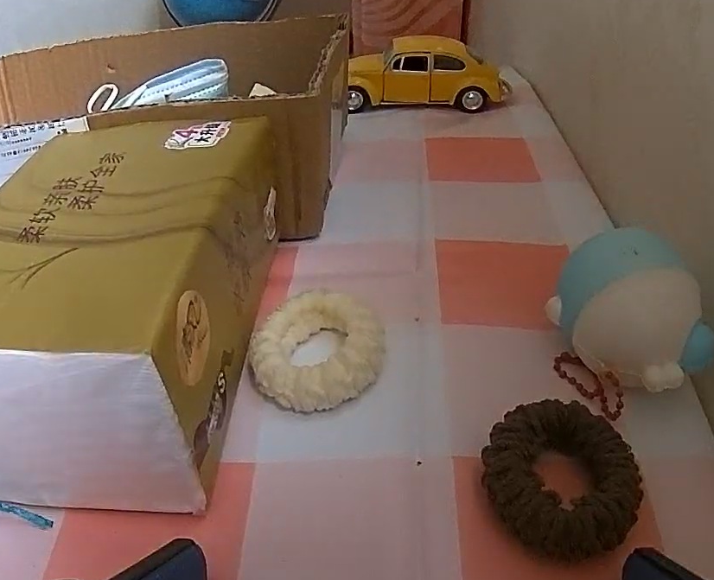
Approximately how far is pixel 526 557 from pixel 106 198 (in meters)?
0.154

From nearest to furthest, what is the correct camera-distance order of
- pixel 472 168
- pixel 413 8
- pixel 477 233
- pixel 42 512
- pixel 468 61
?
pixel 42 512, pixel 477 233, pixel 472 168, pixel 468 61, pixel 413 8

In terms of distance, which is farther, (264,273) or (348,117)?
(348,117)

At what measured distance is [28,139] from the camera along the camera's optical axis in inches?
9.50

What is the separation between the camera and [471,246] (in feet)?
0.852

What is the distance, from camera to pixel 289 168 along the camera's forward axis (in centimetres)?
24.6

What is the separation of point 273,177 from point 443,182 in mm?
99

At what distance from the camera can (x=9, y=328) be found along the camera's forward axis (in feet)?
0.446

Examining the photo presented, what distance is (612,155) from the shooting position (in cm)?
28.8

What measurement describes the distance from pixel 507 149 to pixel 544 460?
0.216 metres

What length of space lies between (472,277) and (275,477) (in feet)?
0.369

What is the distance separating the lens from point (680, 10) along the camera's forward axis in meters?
0.209

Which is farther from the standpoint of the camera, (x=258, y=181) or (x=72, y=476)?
(x=258, y=181)

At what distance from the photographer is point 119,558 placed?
0.150m

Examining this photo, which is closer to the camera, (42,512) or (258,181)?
(42,512)

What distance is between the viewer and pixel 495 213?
0.282m

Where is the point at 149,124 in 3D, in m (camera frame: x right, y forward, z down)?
(-0.077, 0.228, -0.063)

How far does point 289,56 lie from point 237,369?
0.217m

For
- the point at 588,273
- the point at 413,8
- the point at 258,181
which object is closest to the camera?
the point at 588,273

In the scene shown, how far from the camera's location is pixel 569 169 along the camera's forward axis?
324 mm

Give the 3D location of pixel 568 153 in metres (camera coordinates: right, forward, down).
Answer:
(0.116, 0.343, -0.080)

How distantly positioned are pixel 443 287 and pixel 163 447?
12.7cm

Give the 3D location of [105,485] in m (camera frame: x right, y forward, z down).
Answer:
(-0.066, 0.153, 0.048)
